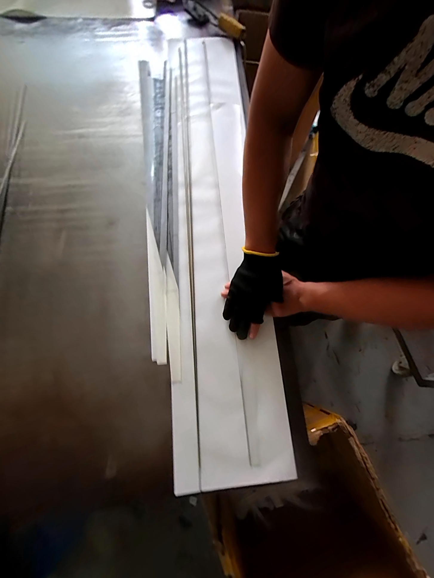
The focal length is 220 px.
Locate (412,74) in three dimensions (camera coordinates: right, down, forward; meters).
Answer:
(0.153, -0.169, 0.175)

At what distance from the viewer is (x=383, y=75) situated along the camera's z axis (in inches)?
7.38

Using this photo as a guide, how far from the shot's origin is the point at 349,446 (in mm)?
829

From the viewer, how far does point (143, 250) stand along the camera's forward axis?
0.561m

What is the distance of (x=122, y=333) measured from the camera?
0.490m

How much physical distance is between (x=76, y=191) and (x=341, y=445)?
1233 millimetres

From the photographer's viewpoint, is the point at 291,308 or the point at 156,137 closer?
the point at 291,308

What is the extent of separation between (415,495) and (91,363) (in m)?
1.583

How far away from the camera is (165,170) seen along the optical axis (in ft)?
2.048

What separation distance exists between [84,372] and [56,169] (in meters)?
0.556

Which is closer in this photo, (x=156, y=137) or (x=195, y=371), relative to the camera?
(x=195, y=371)

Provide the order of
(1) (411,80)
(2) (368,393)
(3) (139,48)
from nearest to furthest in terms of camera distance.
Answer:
(1) (411,80) < (3) (139,48) < (2) (368,393)

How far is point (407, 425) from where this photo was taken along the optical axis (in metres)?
1.162

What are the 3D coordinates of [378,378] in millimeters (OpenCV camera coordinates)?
(911, 503, 1251)

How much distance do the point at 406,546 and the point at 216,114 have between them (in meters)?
1.213

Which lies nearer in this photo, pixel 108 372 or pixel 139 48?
pixel 108 372

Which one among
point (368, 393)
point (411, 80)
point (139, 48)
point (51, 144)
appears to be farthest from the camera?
point (368, 393)

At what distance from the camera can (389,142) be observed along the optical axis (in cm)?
22.6

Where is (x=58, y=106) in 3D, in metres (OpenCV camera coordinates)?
(-0.467, -0.538, 0.655)

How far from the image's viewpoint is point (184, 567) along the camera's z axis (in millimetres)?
1030

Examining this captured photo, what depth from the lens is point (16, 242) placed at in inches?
22.03

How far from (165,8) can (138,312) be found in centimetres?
112.6

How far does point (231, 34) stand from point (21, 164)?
804 millimetres
